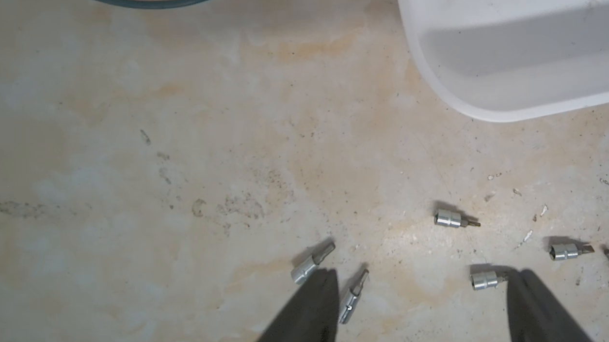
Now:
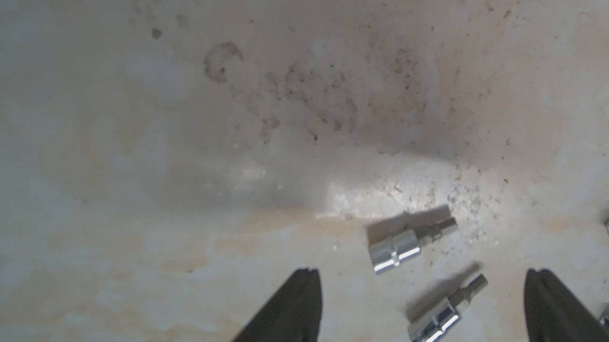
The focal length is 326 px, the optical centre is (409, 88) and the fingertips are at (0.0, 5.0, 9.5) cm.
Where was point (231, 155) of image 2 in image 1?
[216, 246]
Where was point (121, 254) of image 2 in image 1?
[187, 307]
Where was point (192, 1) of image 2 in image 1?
[180, 189]
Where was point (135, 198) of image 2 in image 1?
[185, 279]
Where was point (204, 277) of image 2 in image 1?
[225, 309]
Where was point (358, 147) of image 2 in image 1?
[269, 223]
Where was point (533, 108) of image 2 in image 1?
[350, 170]
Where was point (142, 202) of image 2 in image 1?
[188, 280]
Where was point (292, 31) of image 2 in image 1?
[220, 184]
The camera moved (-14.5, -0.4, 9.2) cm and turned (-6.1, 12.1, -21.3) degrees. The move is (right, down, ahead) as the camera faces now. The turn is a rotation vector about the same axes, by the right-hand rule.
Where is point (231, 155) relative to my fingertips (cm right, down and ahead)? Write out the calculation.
Match in image 1: (216, 246)
Lens distortion: small
Without the rotation = (216, 246) rotated by (6.1, -12.1, 21.3) degrees = (71, 126)
Shift in x = 71 - 231 = -160 px
Pixels from centre = 71 - 409 = -338 px
Depth = (focal length * move right - pixels from centre * move ahead) / shift = (326 * (-14.5) - (-338) * 9.2) / (-160) = (-4727 - (-3109.6)) / (-160) = -1617.4 / (-160) = 10.1 cm
Right of the camera = (x - centre x) * depth / focal length = (231 - 409) * 10.1 / 326 = -5.5 cm
Down from the camera = (y - centre y) * depth / focal length = (155 - 88) * 10.1 / 326 = 2.1 cm
Offset = (right, down, depth) - fingertips = (-5.5, 2.1, 10.1) - (0.0, 5.0, 9.5) = (-5.5, -2.9, 0.6) cm
Between the fingers? no
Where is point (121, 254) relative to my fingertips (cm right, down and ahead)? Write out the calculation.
Match in image 1: (187, 307)
Lens distortion: small
Without the rotation = (187, 307) rotated by (6.1, -12.1, 21.3) degrees = (11, 180)
Shift in x = 11 - 121 = -110 px
Pixels from centre = 11 - 409 = -398 px
Depth = (focal length * move right - pixels from centre * move ahead) / shift = (326 * (-14.5) - (-398) * 9.2) / (-110) = (-4727 - (-3661.6)) / (-110) = -1065.4 / (-110) = 9.7 cm
Right of the camera: about -8.7 cm
Down from the camera: about 4.7 cm
Offset = (right, down, depth) - fingertips = (-8.7, 4.7, 9.7) - (0.0, 5.0, 9.5) = (-8.7, -0.3, 0.2) cm
Between the fingers? no
